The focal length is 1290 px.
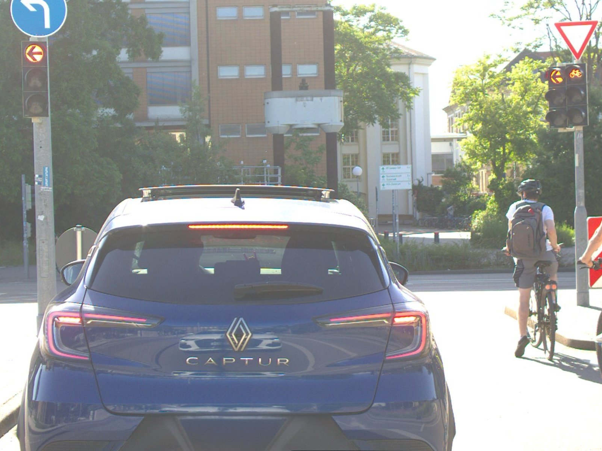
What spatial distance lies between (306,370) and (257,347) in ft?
0.75

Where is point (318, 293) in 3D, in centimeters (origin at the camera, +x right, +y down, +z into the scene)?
(7, 26, 499)

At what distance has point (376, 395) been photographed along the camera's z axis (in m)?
4.92

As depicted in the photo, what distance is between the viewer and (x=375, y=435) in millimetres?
4883

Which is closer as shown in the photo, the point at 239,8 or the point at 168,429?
the point at 168,429

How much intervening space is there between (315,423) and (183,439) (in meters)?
0.54

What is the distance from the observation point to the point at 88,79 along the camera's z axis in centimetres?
5371

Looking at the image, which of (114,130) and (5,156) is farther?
(114,130)

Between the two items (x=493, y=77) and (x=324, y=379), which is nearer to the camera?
(x=324, y=379)

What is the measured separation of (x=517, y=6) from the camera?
7009 centimetres

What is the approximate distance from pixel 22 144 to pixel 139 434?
156 ft

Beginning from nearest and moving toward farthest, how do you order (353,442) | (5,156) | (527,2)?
1. (353,442)
2. (5,156)
3. (527,2)

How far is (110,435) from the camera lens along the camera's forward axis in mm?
4829

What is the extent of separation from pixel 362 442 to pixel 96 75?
50.7 m

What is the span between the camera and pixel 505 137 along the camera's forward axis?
76726 mm

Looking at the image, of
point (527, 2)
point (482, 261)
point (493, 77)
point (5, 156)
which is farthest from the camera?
point (493, 77)

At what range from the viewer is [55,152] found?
2060 inches

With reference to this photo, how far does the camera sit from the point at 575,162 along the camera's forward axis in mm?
39374

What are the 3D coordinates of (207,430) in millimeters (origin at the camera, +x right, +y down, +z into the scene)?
(-346, 757, 4778)

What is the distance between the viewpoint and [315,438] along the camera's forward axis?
4760mm

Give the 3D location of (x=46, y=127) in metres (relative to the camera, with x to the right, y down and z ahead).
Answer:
(-10.37, -3.94, 52.29)

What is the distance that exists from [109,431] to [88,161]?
4959 cm

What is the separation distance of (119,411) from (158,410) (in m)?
0.15
